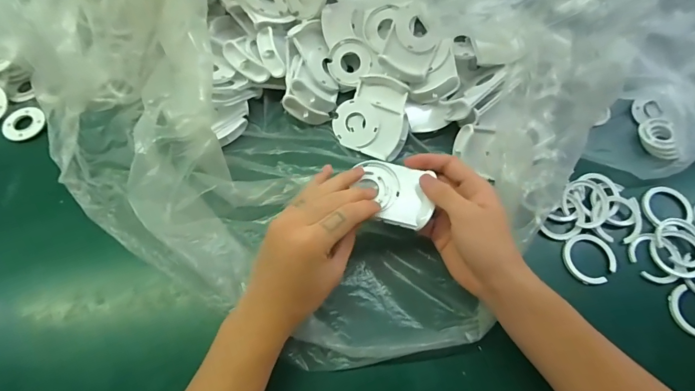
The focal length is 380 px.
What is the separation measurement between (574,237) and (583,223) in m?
0.019

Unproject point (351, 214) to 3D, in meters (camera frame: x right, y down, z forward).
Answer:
(0.003, 0.015, 0.302)

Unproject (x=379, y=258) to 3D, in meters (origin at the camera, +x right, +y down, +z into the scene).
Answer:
(0.033, 0.064, 0.387)

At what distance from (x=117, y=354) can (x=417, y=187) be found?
31.1 centimetres

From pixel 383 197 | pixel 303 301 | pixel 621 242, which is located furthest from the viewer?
pixel 621 242

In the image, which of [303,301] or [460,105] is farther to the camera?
[460,105]

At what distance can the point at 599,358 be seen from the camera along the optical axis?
29.0 centimetres

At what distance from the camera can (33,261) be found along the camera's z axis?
1.300 ft

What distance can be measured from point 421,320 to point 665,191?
0.311 metres

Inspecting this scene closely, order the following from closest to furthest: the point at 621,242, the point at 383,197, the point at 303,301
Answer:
the point at 303,301 → the point at 383,197 → the point at 621,242

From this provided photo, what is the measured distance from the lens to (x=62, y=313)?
377mm

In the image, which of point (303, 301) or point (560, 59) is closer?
point (303, 301)

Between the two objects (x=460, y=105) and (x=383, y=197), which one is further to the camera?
(x=460, y=105)

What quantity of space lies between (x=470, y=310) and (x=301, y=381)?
166 mm

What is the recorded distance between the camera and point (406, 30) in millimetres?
420

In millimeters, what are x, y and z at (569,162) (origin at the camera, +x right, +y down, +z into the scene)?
(234, -35, 395)

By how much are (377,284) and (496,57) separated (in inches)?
10.62

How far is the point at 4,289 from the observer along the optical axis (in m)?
0.387

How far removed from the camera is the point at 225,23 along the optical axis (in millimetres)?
485

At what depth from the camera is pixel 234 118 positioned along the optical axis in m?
0.443

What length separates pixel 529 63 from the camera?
378 mm

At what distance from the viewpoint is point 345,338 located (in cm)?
34.2

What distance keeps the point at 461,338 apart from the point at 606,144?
30.3 cm
